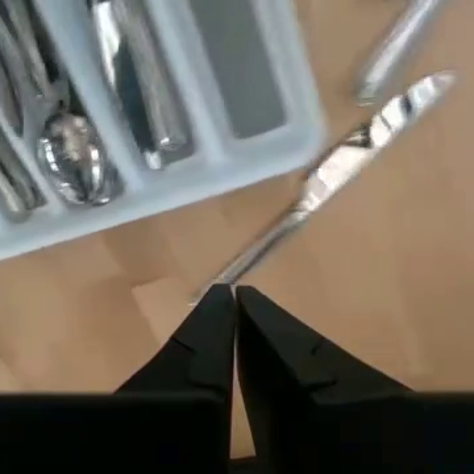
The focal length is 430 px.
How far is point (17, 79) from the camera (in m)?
0.257
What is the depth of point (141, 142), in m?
0.278
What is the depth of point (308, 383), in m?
0.061
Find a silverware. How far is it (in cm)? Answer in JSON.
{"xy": [374, 133], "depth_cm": 25.8}
